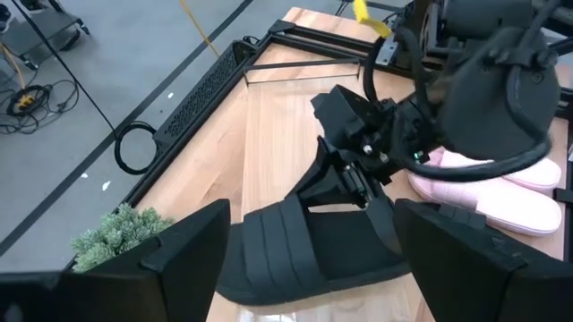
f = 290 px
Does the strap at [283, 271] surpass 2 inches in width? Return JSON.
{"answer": true}
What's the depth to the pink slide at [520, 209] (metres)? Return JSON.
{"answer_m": 0.486}
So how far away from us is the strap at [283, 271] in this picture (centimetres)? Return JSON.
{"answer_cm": 29.4}
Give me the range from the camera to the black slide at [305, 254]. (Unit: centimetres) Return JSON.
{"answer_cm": 29.1}
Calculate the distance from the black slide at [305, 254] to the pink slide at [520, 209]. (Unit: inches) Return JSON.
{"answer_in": 16.7}
